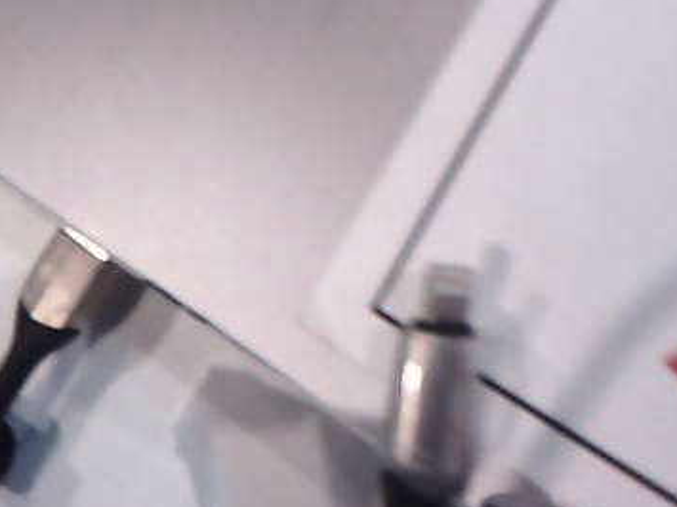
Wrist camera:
| estimated depth of pixel column 369, row 195 | 123 millimetres. |
| pixel column 504, row 445 vs pixel column 168, row 374 farther | Pixel column 168, row 374. |
| nearer to lens (pixel column 431, row 229 / pixel column 102, row 183) | Pixel column 431, row 229. |
| pixel column 361, row 58 z-depth | 127 millimetres. |
| depth at pixel column 580, row 462 | 107 millimetres. |
